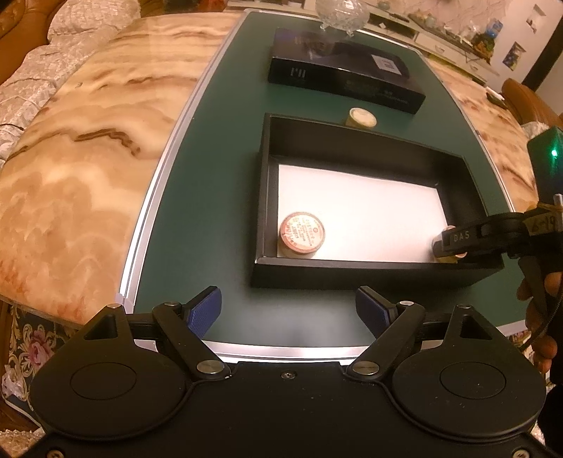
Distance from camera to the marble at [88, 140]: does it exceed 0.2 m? Yes.
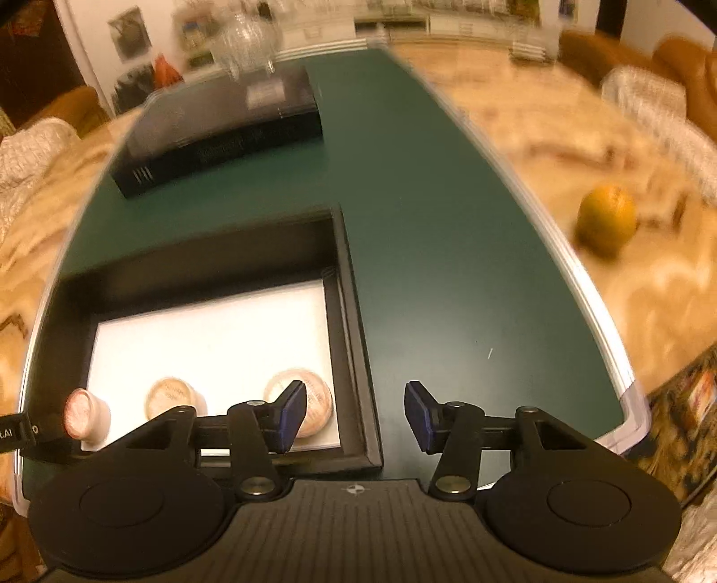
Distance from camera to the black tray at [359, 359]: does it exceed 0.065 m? Yes.
